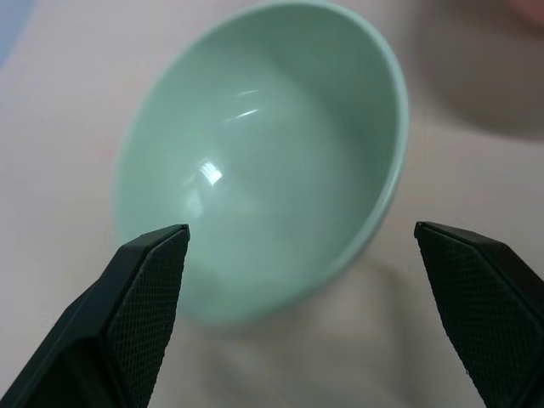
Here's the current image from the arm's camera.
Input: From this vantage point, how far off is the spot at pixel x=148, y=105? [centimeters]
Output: around 17 centimeters
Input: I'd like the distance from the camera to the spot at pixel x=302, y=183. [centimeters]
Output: around 16 centimeters
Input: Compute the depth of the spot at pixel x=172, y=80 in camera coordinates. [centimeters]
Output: around 17 centimeters
